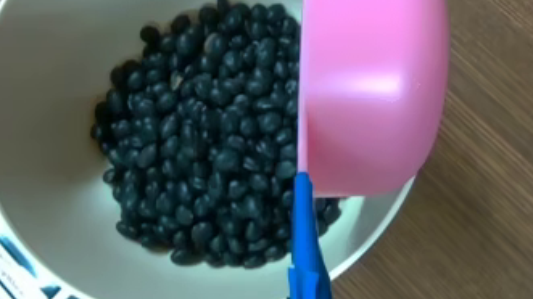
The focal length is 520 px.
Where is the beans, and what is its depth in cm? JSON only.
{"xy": [202, 129], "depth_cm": 22.3}
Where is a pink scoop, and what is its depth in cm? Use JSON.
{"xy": [369, 63], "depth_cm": 12.3}
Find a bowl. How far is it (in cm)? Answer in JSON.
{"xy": [33, 31], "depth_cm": 20.8}
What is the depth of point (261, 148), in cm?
21.8
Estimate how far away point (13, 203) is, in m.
0.188
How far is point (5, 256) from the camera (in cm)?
26.5
